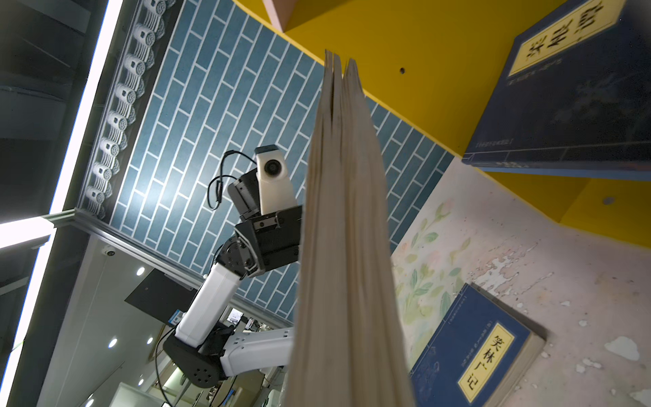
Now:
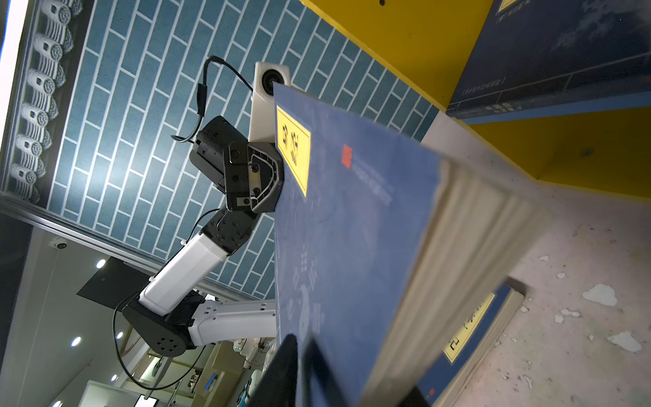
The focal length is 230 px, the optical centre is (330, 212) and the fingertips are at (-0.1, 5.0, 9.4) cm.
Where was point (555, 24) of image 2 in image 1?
[554, 100]
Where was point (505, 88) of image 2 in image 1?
[512, 148]
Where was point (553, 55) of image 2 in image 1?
[552, 127]
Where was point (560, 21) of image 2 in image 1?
[558, 97]
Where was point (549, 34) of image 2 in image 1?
[548, 107]
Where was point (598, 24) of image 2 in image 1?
[588, 108]
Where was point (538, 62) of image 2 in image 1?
[540, 130]
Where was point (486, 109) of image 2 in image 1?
[497, 163]
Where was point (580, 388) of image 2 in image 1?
out of view
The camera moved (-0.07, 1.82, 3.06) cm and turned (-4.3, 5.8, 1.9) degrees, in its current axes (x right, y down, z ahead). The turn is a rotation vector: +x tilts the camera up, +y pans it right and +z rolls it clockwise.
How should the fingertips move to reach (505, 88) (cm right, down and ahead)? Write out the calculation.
Match in image 1: (512, 148)
Lens distortion: small, but non-square pixels can throw off triangulation
Estimated depth ≈ 18.0 cm
Right of the camera ≈ 13.6 cm
Down from the camera ≈ -9.2 cm
Offset = (right, down, depth) − fingertips = (13.6, -9.2, 18.0) − (-0.1, 5.0, 9.4) = (13.7, -14.2, 8.6) cm
Between the fingers? no
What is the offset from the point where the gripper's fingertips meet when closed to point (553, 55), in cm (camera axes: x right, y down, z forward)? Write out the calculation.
Match in image 1: (552, 127)
Lens distortion: small
Corrected for the turn = (552, 127) rotated by (4.3, -5.8, -1.9) degrees = (514, 108)
Shift in y = 108 − 55 = 53 px
Pixels from centre = 108 − 212 = -104 px
Depth = (focal length × move down − pixels from centre × move ahead) ÷ shift = (230 × 1.82 − (-104) × 3.06) ÷ 53 = (418.6 − (-318.24)) ÷ 53 = 736.84 ÷ 53 = 13.9 cm
Right of the camera ≈ 13.5 cm
Down from the camera ≈ -9.0 cm
Offset = (right, down, depth) − fingertips = (13.5, -9.0, 13.9) − (-0.1, 5.0, 9.4) = (13.6, -14.0, 4.5) cm
Between the fingers? no
